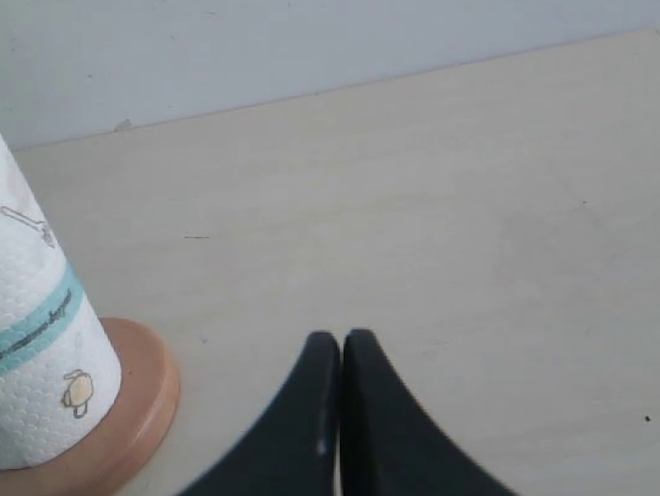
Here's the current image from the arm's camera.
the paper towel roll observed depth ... 27.2 cm.
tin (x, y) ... No tin visible.
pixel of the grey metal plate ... Not in view.
